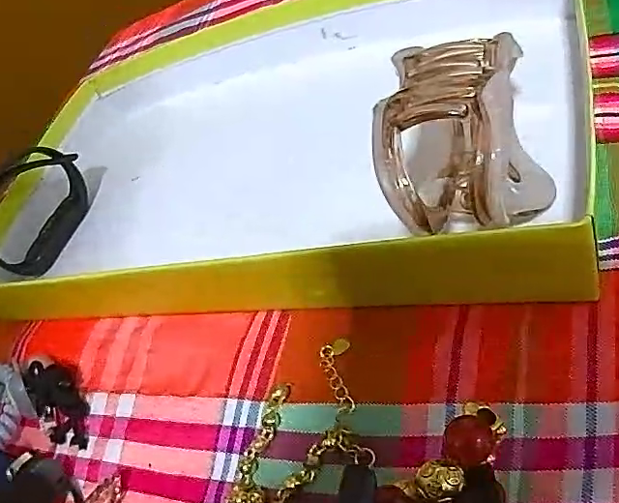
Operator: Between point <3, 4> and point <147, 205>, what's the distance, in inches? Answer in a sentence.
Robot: The segment joining point <3, 4> and point <147, 205> has a length of 26.3 inches.
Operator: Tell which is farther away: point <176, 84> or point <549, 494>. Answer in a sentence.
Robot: Seen from the camera, of point <176, 84> and point <549, 494> the further one is point <176, 84>.
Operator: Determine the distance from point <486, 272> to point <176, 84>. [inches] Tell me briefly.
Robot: Straight-line distance, point <486, 272> to point <176, 84>: 9.2 inches.
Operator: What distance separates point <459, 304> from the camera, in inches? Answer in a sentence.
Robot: The depth at point <459, 304> is 6.4 inches.
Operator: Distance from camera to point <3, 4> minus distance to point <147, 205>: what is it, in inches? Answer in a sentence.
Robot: Point <3, 4> is more remote from the camera than point <147, 205> by 17.5 inches.
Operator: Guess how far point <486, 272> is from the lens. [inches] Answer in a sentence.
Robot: Point <486, 272> lies at roughly 5.8 inches from the camera.
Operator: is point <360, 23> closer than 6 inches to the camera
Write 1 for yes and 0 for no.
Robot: 0
